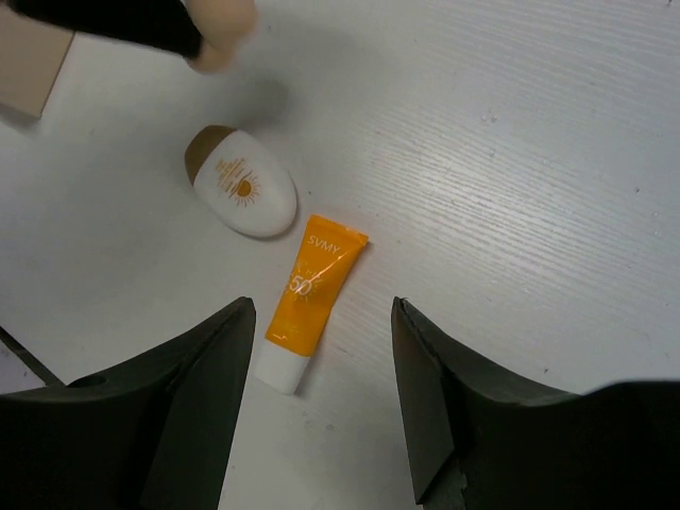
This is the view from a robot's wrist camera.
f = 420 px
With y measured downward from the top of the image, whose center has the lower y number, the tube or the compact?
The compact.
In a NumPy image array indexed as img[row, col] with row 0 at the top, is the row index of the tube smaller than that of the compact?
No.
Answer true or false: in the wrist camera view, the gripper is to the left of the compact.
False.
